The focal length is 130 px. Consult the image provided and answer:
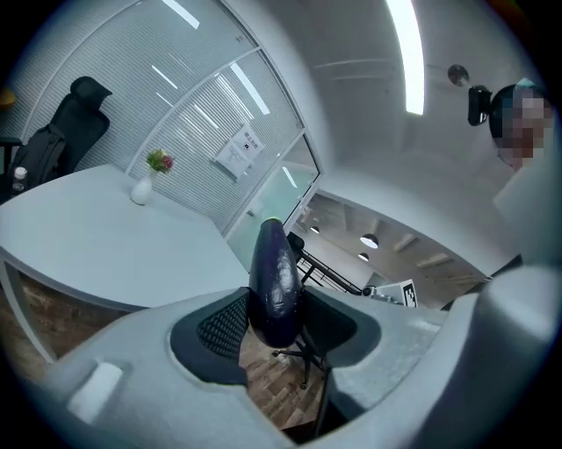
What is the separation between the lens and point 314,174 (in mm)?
2355

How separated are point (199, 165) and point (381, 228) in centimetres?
599.0

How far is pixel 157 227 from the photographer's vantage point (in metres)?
0.504

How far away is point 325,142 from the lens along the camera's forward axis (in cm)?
200.0

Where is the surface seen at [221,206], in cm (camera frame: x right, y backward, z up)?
(-61.5, -134.4, 17.6)

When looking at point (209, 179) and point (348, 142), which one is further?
point (348, 142)

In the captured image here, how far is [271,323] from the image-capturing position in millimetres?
80

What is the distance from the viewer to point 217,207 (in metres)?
1.311

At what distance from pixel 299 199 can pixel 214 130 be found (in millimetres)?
1730

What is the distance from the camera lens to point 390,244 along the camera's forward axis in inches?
188.52

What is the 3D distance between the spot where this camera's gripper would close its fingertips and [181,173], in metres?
1.271

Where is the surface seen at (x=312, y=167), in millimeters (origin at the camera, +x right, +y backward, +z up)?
(586, -2240, 989)

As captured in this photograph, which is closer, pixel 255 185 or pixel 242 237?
pixel 255 185

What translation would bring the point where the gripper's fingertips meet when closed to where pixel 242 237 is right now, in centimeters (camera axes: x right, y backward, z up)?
(-57.0, -187.6, -16.6)

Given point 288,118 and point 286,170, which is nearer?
point 288,118

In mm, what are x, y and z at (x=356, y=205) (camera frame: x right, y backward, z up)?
(1271, -2014, 288)

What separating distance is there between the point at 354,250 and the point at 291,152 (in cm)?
557.4

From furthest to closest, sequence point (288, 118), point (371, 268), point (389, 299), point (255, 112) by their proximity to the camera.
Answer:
point (371, 268), point (288, 118), point (255, 112), point (389, 299)

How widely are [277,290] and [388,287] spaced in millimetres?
229

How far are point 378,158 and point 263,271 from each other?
9.981 ft

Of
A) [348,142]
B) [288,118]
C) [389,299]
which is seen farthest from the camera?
[348,142]

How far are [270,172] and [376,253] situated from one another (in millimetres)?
6324

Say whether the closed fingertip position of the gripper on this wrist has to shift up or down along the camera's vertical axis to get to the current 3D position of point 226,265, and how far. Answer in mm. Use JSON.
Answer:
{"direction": "down", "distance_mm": 181}

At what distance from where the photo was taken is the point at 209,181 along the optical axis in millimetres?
1142

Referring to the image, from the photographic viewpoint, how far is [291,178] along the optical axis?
2.052 metres

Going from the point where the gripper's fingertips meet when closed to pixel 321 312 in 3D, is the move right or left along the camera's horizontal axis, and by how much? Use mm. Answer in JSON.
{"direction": "right", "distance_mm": 19}

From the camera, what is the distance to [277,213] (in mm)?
2174
